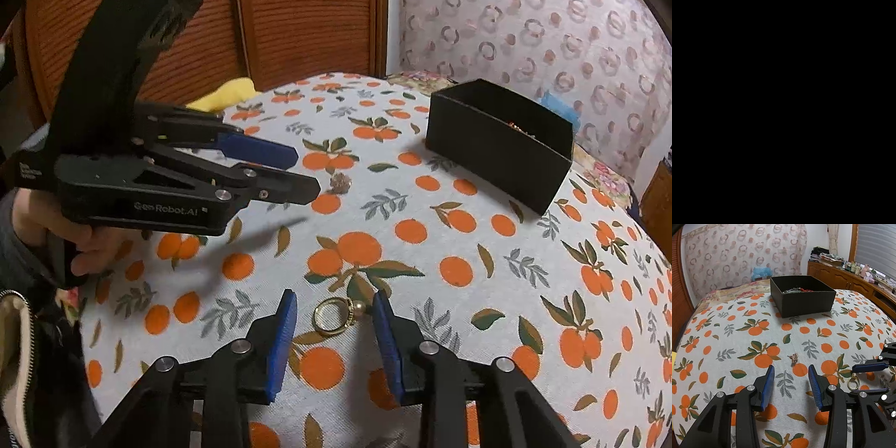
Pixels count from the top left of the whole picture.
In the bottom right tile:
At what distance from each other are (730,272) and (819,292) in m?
1.995

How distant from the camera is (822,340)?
0.588ft

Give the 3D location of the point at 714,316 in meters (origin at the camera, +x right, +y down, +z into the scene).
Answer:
(-0.188, -0.055, 0.239)

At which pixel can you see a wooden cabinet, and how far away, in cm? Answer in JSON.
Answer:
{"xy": [861, 284], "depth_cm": 98.1}

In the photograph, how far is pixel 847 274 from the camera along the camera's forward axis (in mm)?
1131

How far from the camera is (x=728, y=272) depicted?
148.2cm

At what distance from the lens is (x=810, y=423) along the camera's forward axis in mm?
90

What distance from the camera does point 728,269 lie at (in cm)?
143.5

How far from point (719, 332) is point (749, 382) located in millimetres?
134

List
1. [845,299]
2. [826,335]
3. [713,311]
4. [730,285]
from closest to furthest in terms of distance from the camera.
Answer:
1. [826,335]
2. [713,311]
3. [845,299]
4. [730,285]

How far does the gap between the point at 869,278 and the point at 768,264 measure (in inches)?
67.13

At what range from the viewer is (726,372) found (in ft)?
0.450

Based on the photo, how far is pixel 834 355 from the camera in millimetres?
157

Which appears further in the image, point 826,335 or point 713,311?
point 713,311

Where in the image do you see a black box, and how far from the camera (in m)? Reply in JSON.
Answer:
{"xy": [805, 305], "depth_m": 0.212}

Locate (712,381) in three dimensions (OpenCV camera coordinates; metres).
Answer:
(-0.111, 0.067, 0.124)

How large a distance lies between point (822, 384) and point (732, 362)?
135mm

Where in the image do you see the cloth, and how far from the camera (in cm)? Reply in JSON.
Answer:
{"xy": [740, 333], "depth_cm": 19.1}

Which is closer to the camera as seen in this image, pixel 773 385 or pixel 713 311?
pixel 773 385

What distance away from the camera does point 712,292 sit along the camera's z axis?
1.036 meters
